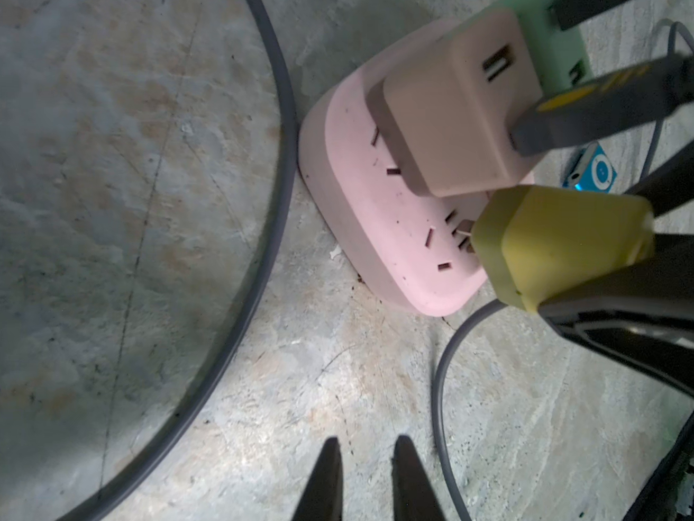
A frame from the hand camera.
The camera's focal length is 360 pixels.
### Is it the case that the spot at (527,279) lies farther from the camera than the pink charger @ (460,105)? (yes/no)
Yes

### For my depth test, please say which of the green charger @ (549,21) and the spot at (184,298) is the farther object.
The spot at (184,298)

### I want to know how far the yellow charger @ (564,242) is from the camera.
Approx. 9.4 centimetres

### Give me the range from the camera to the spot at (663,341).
Approx. 9.1 centimetres

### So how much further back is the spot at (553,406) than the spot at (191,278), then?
Approx. 10.8 centimetres

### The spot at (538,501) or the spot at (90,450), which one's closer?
The spot at (90,450)

